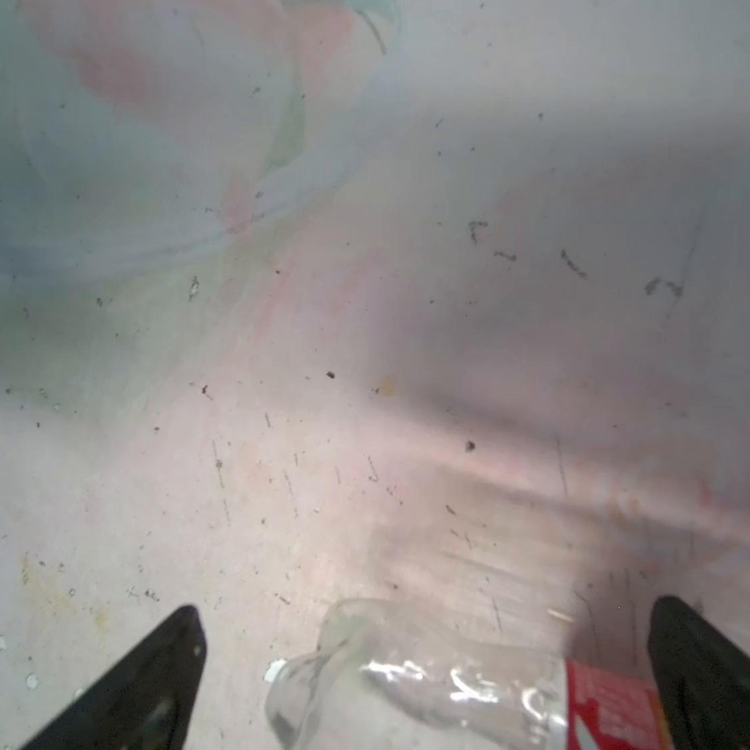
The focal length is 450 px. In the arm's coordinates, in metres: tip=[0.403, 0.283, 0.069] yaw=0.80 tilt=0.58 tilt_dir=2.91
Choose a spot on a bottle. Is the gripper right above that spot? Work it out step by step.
Bottle: pixel (395, 684)
Going straight down, the gripper lands at: (468, 541)
Offset right in the picture ≈ -0.025 m
Offset up in the picture ≈ -0.047 m
Picture right, in the arm's axes = (cos(yaw), sin(yaw)) = (cos(0.80), sin(0.80)) = (0.697, 0.717)
Picture up, in the arm's axes = (-sin(yaw), cos(yaw)) = (-0.717, 0.697)
Move = offset right × picture right + offset up × picture up = -0.025 × (0.697, 0.717) + (-0.047) × (-0.717, 0.697) = (0.016, -0.051) m
Goal = tip + move = (0.403, 0.283) + (0.016, -0.051) = (0.419, 0.232) m
Length of the move = √(0.016² + (-0.051)²) = 0.053 m
Lined up (within 0.02 m)? 0.053 ≥ 0.02, so no
